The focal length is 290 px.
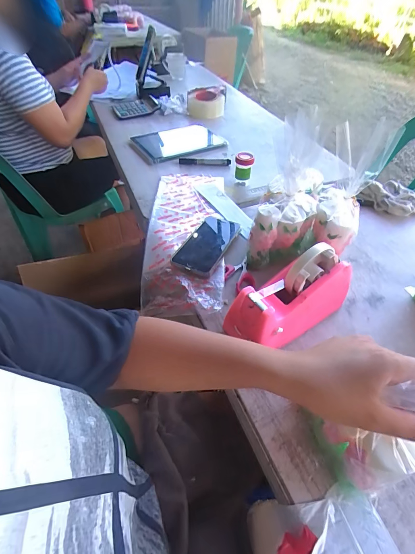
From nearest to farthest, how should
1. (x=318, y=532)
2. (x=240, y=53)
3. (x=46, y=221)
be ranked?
(x=318, y=532) → (x=46, y=221) → (x=240, y=53)

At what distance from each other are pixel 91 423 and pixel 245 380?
0.133 m

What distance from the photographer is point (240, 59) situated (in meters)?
2.299

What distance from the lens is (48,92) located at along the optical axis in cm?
83.9

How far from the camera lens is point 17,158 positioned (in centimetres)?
94.7

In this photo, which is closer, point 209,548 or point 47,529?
point 47,529

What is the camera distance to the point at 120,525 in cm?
20.9

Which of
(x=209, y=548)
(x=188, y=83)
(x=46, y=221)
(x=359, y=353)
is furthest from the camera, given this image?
(x=188, y=83)

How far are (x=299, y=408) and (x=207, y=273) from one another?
0.789 feet

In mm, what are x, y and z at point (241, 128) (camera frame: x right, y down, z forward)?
(119, -519, 1003)

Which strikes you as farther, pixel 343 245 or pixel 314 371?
pixel 343 245

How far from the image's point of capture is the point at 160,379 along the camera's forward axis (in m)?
0.316

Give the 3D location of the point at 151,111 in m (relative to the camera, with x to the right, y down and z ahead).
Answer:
(-0.188, -0.553, 0.960)

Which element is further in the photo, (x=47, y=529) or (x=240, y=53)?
(x=240, y=53)

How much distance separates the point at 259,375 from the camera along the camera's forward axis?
0.832 ft

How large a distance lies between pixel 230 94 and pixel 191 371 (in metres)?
1.179

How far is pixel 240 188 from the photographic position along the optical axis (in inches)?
28.00

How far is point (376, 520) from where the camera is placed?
0.284 meters

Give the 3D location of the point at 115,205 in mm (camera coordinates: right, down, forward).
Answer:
(-397, -312, 1245)

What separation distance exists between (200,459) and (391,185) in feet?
2.342

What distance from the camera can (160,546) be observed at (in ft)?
0.878

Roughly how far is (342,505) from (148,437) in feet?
0.945

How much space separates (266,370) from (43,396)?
17.5 cm
